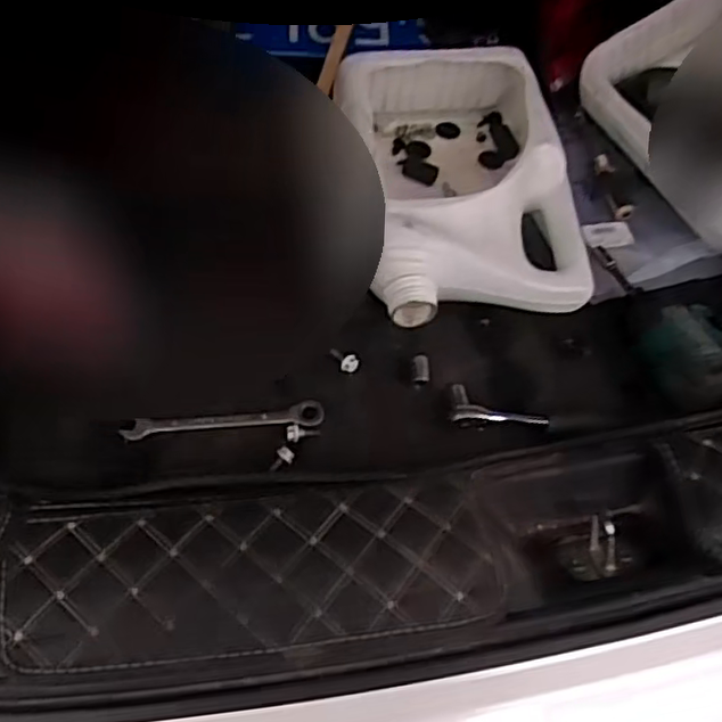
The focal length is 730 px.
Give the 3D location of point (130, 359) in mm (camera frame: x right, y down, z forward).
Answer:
(-202, -1, 638)

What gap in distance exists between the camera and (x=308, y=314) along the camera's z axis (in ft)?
2.129

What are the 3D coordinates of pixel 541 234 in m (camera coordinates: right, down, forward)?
(0.185, -0.130, 0.744)

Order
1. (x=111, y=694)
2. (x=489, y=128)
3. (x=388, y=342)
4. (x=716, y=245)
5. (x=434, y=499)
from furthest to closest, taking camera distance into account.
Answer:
(x=489, y=128)
(x=716, y=245)
(x=388, y=342)
(x=434, y=499)
(x=111, y=694)

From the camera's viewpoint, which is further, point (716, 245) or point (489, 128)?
point (489, 128)

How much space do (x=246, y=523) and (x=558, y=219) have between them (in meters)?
0.402

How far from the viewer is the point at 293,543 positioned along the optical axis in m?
0.525

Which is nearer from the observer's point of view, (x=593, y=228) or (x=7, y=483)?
(x=7, y=483)

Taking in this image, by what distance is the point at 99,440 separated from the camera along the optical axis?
0.599m

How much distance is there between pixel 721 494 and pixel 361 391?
300 mm

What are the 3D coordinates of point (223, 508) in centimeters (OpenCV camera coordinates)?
(-10.3, 11.0, 54.3)

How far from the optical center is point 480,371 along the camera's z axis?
0.656m

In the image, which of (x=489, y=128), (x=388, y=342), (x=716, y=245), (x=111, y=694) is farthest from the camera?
(x=489, y=128)

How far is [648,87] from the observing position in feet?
2.673

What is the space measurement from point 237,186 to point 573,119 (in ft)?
1.351

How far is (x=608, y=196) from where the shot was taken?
2.541 feet

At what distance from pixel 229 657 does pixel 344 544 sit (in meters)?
0.108

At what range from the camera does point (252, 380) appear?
2.072 feet

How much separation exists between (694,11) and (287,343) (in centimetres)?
59.8

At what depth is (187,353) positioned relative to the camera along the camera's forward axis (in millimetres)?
640

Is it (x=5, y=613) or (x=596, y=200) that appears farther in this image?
(x=596, y=200)

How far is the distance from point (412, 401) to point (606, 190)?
339mm

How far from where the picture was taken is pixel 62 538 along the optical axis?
1.701ft
